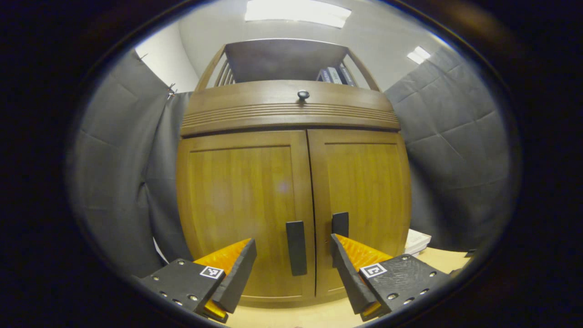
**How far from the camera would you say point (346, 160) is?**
11.6 inches

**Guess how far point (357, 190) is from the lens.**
11.2 inches

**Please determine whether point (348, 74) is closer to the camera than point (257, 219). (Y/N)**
N

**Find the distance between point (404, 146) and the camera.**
12.1 inches

